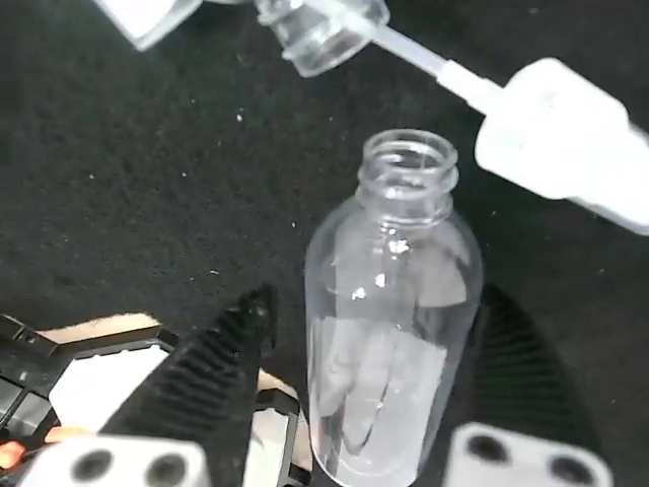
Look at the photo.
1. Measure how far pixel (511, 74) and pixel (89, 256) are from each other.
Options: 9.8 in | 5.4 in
5.4 in
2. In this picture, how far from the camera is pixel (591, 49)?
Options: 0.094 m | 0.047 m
0.094 m
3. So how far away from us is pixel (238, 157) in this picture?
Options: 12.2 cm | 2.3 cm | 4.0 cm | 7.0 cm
12.2 cm
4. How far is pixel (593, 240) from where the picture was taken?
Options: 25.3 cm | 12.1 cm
12.1 cm
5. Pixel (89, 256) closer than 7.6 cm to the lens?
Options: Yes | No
No
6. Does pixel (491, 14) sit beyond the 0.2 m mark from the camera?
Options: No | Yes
No
